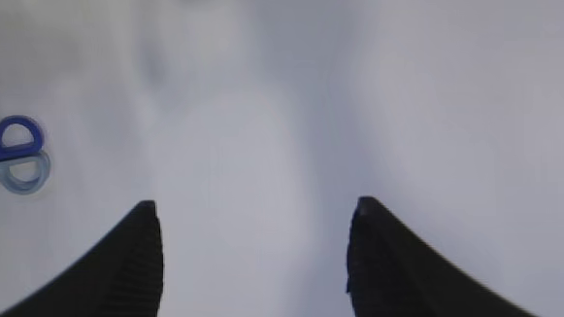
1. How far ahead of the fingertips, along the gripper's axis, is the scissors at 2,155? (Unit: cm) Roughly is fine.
The scissors at 2,155 is 19 centimeters ahead.
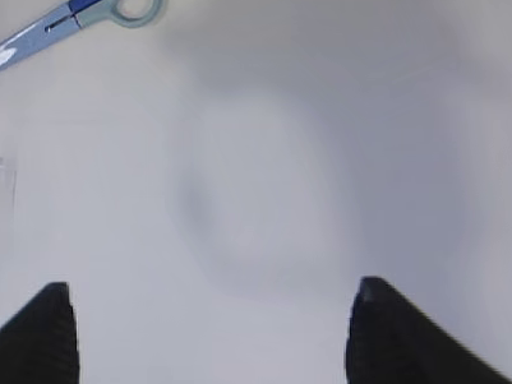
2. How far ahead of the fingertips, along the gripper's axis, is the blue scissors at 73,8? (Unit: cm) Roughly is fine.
The blue scissors at 73,8 is 30 centimeters ahead.
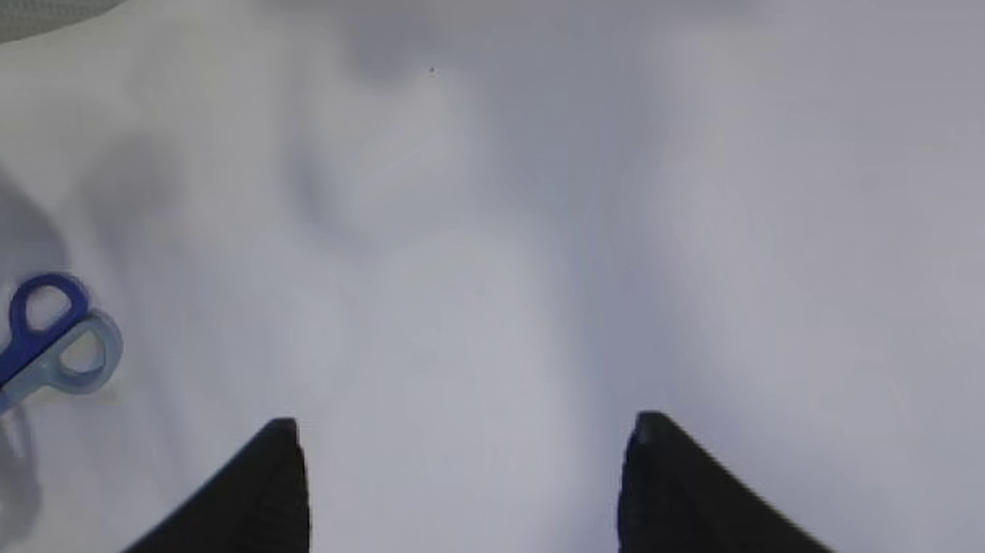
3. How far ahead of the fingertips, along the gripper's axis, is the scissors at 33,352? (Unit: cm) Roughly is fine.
The scissors at 33,352 is 19 centimeters ahead.
